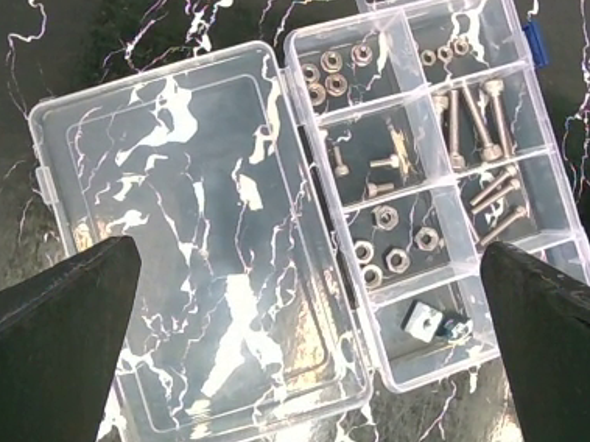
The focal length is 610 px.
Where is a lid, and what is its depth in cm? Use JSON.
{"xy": [179, 157], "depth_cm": 34.1}
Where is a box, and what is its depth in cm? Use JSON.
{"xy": [256, 338], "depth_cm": 34.2}
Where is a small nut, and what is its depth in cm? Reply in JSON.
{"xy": [332, 61], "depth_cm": 35.8}
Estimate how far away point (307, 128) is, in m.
0.326
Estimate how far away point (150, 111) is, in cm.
33.9
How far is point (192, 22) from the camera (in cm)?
34.8
